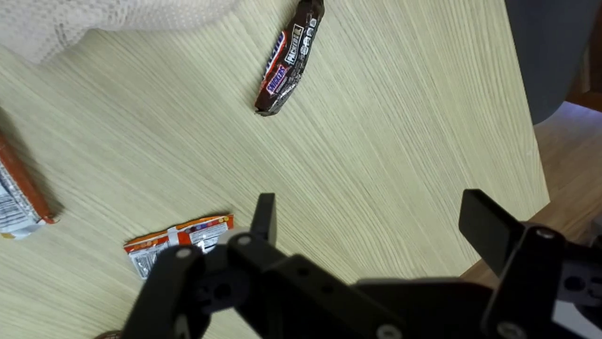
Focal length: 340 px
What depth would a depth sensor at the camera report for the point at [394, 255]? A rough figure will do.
About 58 cm
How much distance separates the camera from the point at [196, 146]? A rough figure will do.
About 37 cm
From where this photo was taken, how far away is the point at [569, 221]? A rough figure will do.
About 222 cm
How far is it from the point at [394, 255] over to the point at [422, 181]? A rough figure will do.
About 14 cm
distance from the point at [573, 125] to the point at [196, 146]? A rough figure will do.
About 207 cm
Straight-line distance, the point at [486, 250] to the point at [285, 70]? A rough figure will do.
About 26 cm
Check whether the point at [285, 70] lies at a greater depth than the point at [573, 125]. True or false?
False
